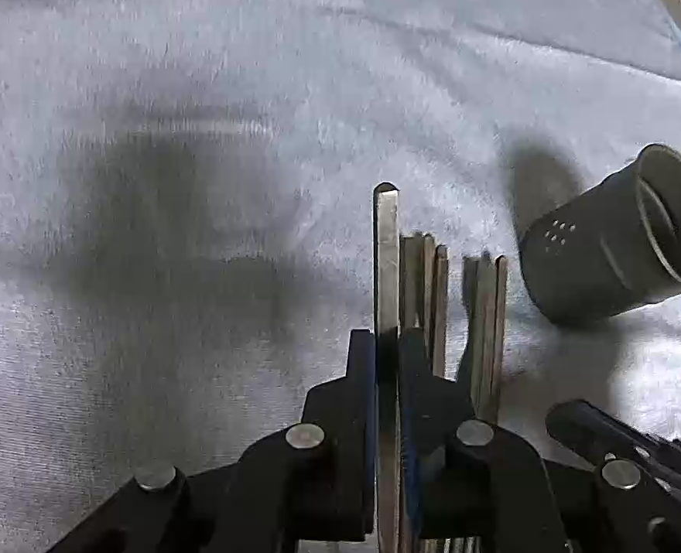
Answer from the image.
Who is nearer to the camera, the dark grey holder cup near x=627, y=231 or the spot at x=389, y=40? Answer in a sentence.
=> Pretty sure it's the dark grey holder cup near x=627, y=231.
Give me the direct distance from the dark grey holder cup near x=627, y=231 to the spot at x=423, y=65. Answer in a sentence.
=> It's about 17.8 centimeters.
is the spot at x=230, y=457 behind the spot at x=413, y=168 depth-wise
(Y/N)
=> N
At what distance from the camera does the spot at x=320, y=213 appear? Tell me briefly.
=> About 24.6 centimeters.
